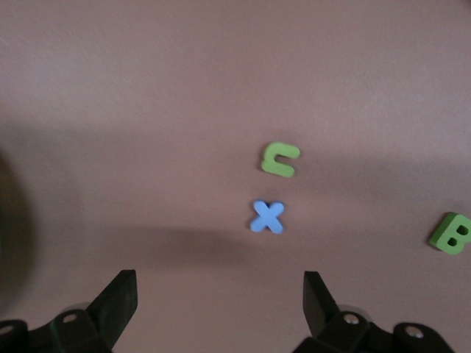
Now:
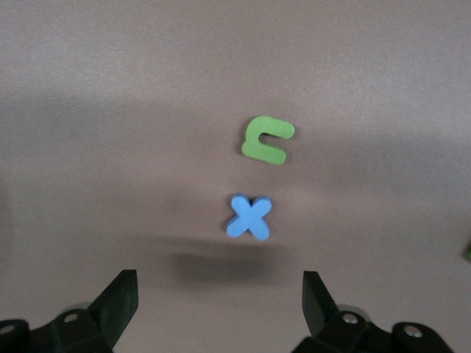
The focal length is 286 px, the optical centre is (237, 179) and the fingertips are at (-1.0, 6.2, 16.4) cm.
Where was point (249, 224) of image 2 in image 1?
[267, 221]
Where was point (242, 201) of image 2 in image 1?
[262, 205]
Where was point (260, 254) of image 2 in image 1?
[276, 244]
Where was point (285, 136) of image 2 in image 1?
[292, 156]
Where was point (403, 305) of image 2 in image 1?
[382, 283]
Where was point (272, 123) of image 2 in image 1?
[283, 147]
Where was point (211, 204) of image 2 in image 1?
[238, 207]
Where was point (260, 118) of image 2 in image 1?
[274, 143]
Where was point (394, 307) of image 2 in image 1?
[375, 285]
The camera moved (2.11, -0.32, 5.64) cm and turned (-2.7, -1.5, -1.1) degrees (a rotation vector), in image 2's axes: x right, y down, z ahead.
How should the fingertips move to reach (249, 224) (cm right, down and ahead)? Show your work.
In image 1: (267, 221)
Lens distortion: small
Corrected for the turn = (267, 221) rotated by (2.7, 1.5, 1.1) degrees = (274, 208)
Parallax in x = 274 - 249 = 25 px
Pixels from centre = 274 - 237 = 37 px
Depth = (focal length * move right - pixels from centre * move ahead) / parallax = (286 * 2.11 - 37 * 5.64) / 25 = (603.46 - 208.68) / 25 = 394.78 / 25 = 15.8 cm
Right of the camera = (x - centre x) * depth / focal length = (249 - 237) * 15.8 / 286 = 0.7 cm
Down from the camera = (y - centre y) * depth / focal length = (224 - 179) * 15.8 / 286 = 2.5 cm
Offset = (right, down, depth) - fingertips = (0.7, 2.5, 15.8) - (-1.0, 6.2, 16.4) = (1.7, -3.7, -0.6) cm
Between the fingers? no
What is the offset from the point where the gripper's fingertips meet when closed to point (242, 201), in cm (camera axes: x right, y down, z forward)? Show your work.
In image 1: (262, 205)
Lens distortion: small
Corrected for the turn = (262, 205) rotated by (2.7, 1.5, 1.1) degrees = (269, 192)
Parallax in x = 269 - 242 = 27 px
Pixels from centre = 269 - 237 = 32 px
Depth = (focal length * move right - pixels from centre * move ahead) / parallax = (286 * 2.11 - 32 * 5.64) / 27 = (603.46 - 180.48) / 27 = 422.98 / 27 = 15.7 cm
Right of the camera = (x - centre x) * depth / focal length = (242 - 237) * 15.7 / 286 = 0.3 cm
Down from the camera = (y - centre y) * depth / focal length = (201 - 179) * 15.7 / 286 = 1.2 cm
Offset = (right, down, depth) - fingertips = (0.3, 1.2, 15.7) - (-1.0, 6.2, 16.4) = (1.3, -5.0, -0.7) cm
Between the fingers? no
